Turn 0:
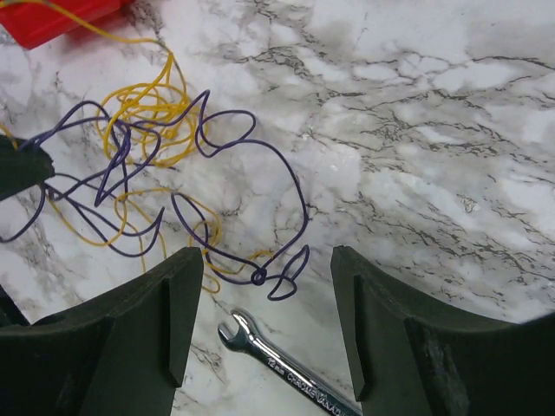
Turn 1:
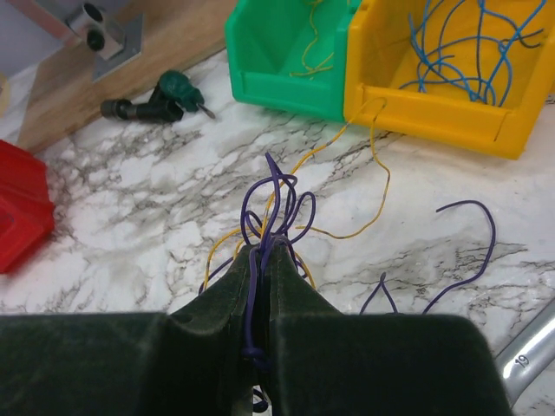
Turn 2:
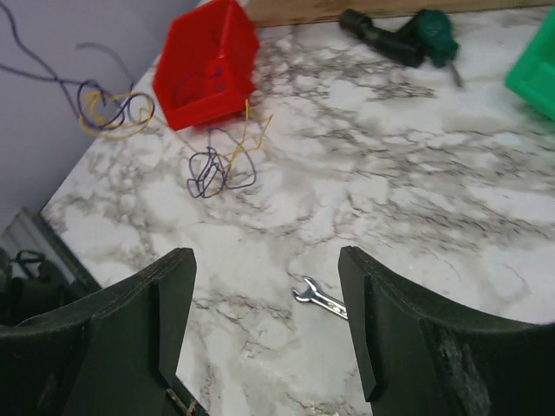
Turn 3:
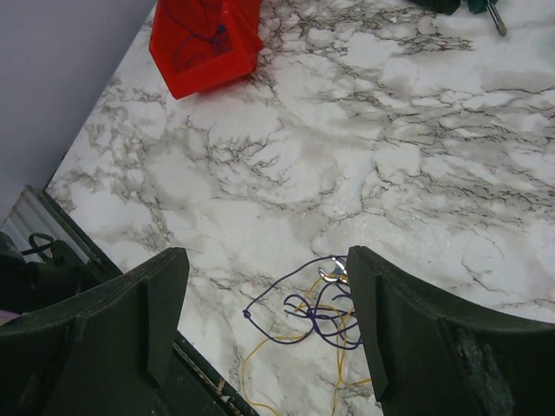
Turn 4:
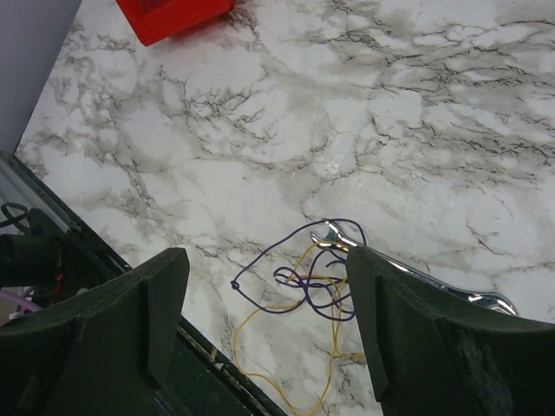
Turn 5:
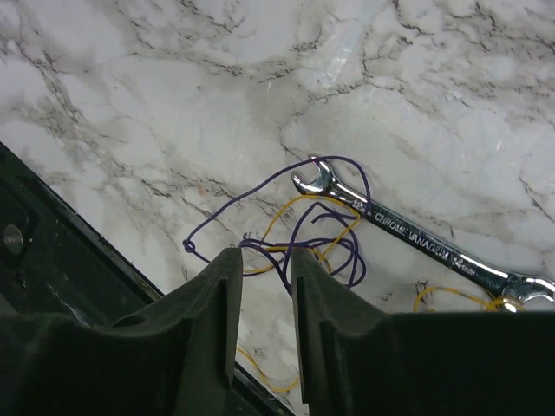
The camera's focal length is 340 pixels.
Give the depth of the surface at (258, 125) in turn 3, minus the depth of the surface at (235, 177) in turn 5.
172 millimeters

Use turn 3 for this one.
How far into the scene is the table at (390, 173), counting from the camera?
304 millimeters

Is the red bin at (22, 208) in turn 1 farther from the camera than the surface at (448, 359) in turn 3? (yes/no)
yes

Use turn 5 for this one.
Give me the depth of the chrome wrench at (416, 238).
178 millimeters

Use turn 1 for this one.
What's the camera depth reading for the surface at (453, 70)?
264 millimeters

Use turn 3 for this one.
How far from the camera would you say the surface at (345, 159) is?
330 millimeters

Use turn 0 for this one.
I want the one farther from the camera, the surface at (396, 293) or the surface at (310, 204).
the surface at (310, 204)

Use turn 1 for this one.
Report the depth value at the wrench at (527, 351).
184 millimeters

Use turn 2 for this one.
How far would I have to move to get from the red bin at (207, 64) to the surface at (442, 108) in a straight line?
382 millimeters

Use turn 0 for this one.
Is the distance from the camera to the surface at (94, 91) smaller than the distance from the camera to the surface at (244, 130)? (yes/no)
no

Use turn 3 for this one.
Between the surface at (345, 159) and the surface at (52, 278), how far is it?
388 millimeters

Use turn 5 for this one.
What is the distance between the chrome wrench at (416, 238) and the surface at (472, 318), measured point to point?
154 millimeters

